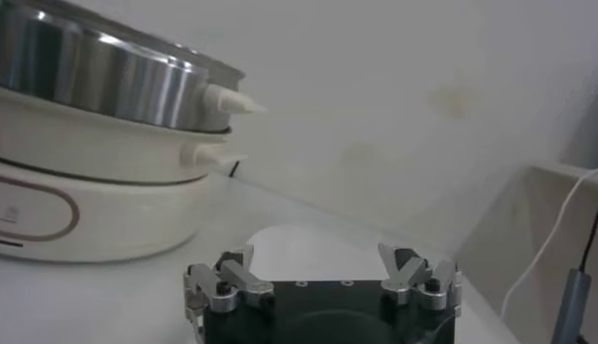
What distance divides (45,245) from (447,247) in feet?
2.347

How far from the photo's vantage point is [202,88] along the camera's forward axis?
308mm

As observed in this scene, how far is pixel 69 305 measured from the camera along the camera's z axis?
25.8 centimetres

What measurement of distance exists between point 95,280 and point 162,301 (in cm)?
6.6

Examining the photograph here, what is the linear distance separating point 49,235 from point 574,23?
88.5cm

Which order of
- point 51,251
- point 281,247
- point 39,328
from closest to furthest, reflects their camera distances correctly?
point 39,328 → point 51,251 → point 281,247

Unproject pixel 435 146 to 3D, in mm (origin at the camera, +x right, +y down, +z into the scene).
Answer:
(291, -54, 673)

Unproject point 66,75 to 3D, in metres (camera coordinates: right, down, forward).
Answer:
(-0.174, -0.072, 0.238)

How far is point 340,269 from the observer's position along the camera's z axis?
0.454 m

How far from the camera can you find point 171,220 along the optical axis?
0.334 metres

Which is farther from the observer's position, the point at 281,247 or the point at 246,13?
the point at 246,13

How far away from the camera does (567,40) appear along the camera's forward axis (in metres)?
0.613

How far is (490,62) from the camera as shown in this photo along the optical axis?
2.080ft

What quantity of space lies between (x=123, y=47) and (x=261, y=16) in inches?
19.00

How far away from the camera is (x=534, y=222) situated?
669 millimetres

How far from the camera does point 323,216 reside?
678 millimetres

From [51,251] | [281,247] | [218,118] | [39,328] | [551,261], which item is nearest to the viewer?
[39,328]

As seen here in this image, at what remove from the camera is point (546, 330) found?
63.1 cm

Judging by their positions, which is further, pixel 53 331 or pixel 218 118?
pixel 218 118

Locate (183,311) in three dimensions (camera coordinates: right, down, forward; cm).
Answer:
(-10.8, 13.0, 29.1)

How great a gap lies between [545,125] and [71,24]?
2.589ft

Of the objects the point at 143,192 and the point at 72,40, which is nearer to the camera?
the point at 72,40

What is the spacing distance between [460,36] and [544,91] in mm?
206
